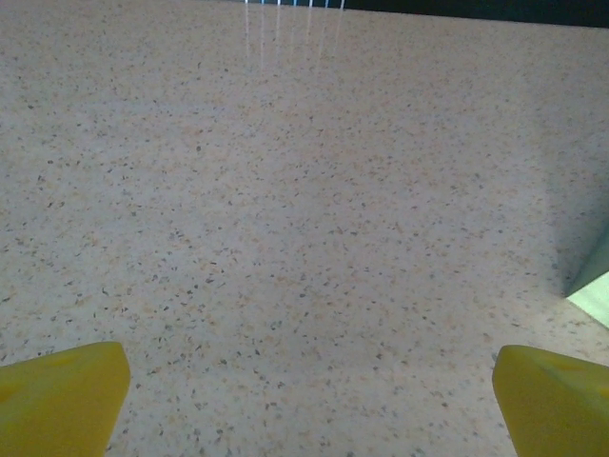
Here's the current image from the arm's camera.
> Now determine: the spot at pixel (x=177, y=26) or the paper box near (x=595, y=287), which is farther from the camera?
The spot at pixel (x=177, y=26)
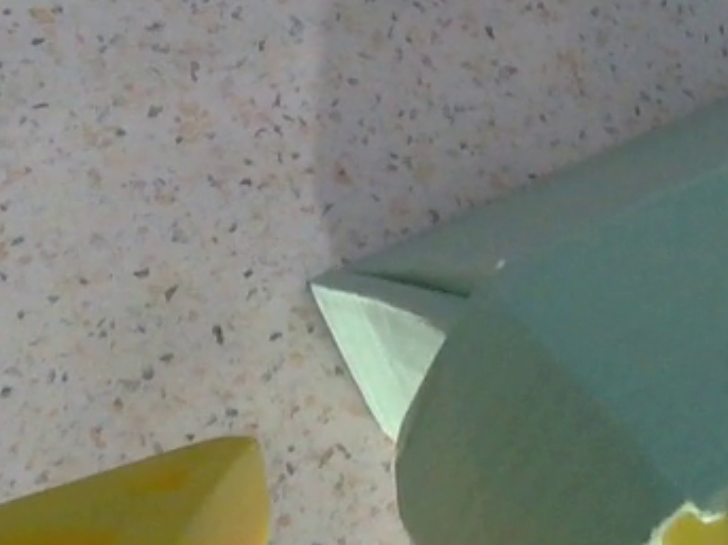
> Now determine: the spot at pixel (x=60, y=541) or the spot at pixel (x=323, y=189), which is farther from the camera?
The spot at pixel (x=323, y=189)
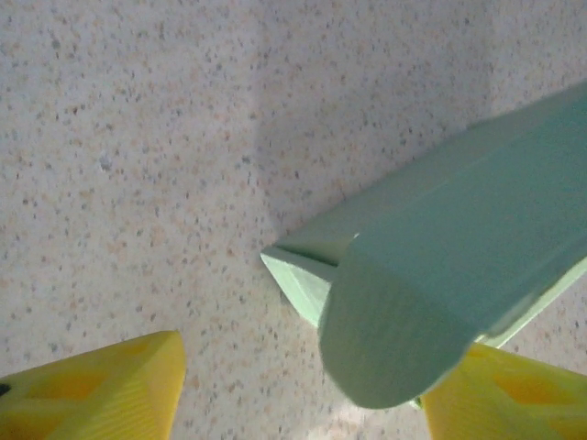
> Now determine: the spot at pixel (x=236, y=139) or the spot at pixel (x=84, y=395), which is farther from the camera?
The spot at pixel (x=236, y=139)
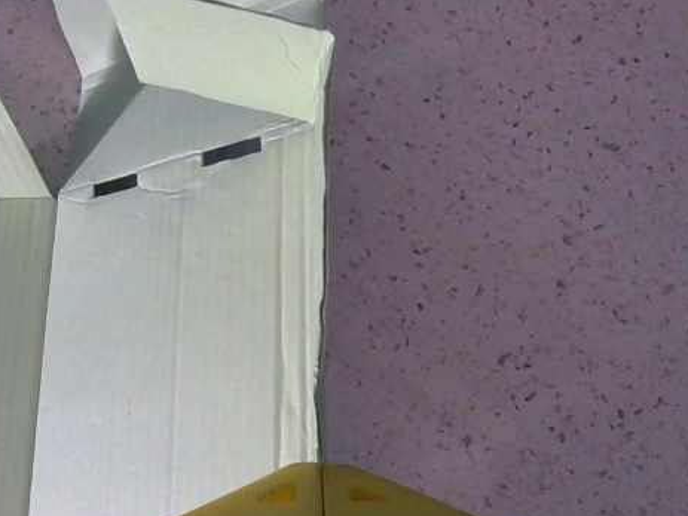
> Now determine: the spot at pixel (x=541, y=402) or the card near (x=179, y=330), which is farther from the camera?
The spot at pixel (x=541, y=402)
